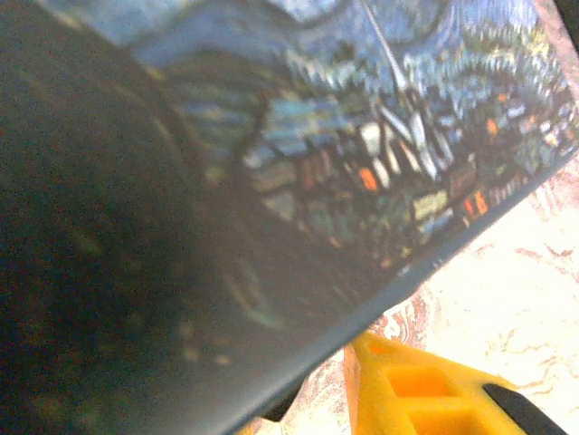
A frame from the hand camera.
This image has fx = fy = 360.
Of the point at [453, 308] and the point at [341, 362], which one is farther from the camera?
=> The point at [453, 308]
Given the point at [479, 335] and the point at [546, 309], return the one farther from the camera.
=> The point at [546, 309]
Roughly how far is the point at [446, 339] from the point at [479, 335] in the actual scene? A rough figure will do.
=> 25 mm
Any idea how far the point at [537, 368] is from the point at [453, 308]? A rough figure will do.
=> 73 mm
Given the point at [504, 311] and the point at [446, 339], return the one farther from the camera.
=> The point at [504, 311]
Tell me if the point at [537, 368] is nearer to the camera than 300 mm.
=> Yes
